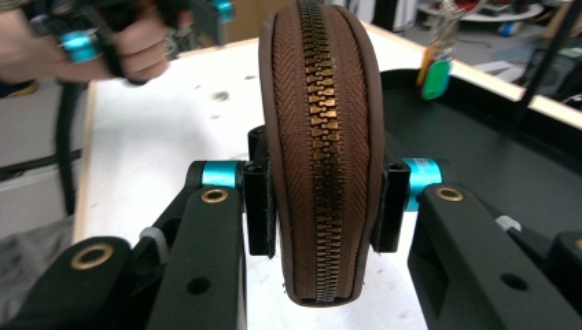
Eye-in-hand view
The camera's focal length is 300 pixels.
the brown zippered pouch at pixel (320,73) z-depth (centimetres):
7.6
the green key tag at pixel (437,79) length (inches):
1.8
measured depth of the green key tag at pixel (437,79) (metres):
0.348
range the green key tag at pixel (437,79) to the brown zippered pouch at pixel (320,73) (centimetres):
32.8
